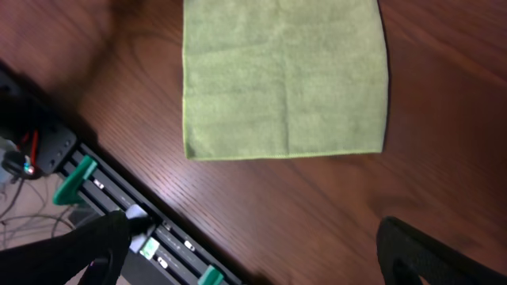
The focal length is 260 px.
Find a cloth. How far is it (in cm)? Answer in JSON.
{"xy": [286, 60], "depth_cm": 36.9}
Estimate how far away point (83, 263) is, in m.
0.070
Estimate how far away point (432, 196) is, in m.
0.317
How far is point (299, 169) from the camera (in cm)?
34.4
